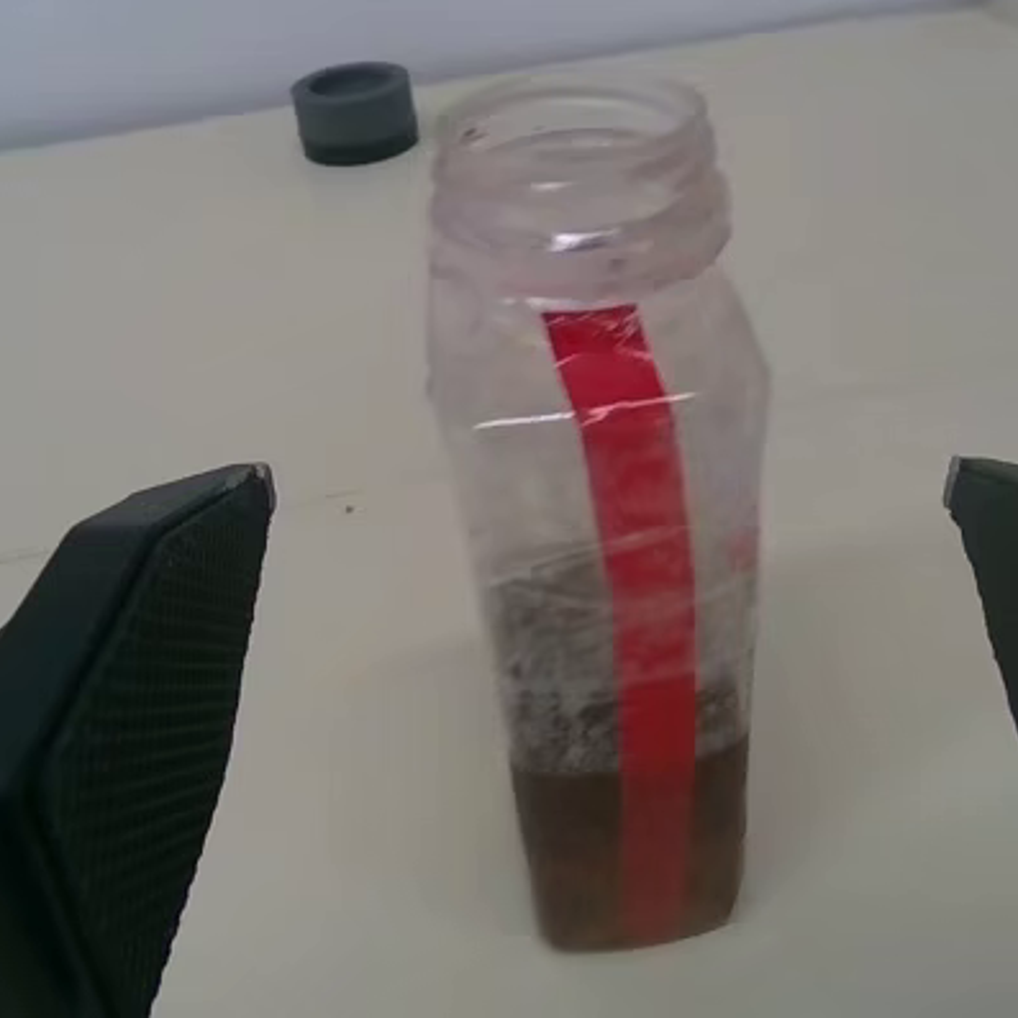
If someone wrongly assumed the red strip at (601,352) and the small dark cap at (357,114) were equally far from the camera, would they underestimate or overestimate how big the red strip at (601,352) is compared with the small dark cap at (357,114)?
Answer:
overestimate
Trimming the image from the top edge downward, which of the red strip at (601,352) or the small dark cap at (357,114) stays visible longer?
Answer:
the red strip
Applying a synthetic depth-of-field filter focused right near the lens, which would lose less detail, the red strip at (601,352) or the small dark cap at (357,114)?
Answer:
the red strip
